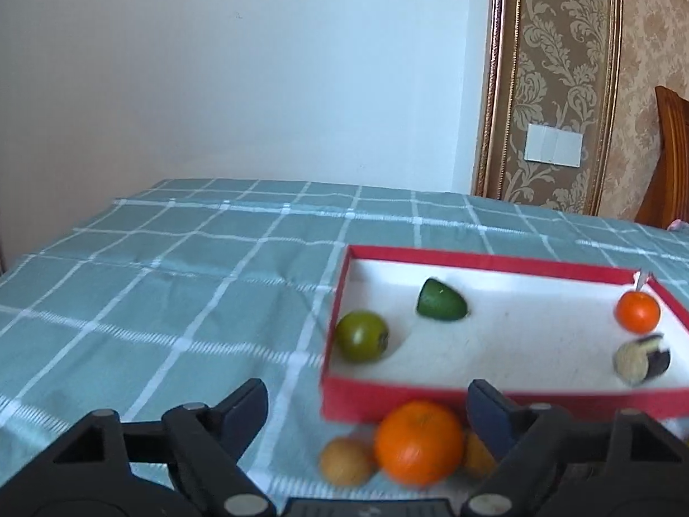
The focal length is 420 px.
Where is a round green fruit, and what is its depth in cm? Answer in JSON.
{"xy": [361, 336], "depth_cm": 25.9}
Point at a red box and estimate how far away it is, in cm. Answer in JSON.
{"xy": [604, 402], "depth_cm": 21.3}
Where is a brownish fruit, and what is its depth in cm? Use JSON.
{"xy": [348, 460], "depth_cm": 18.1}
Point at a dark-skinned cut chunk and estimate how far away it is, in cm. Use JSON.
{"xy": [642, 359], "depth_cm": 25.2}
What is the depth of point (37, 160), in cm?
73.5
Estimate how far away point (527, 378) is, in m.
0.271
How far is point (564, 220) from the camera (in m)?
0.651
